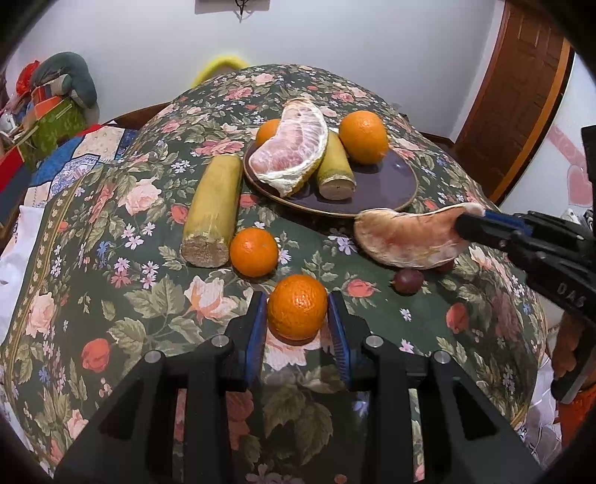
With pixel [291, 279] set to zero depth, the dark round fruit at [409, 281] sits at 3.2 centimetres.
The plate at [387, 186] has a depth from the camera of 23.3 centimetres.
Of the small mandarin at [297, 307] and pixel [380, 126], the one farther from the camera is pixel [380, 126].
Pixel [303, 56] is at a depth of 107.2 centimetres.
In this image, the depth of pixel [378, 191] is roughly 22.9 centimetres.
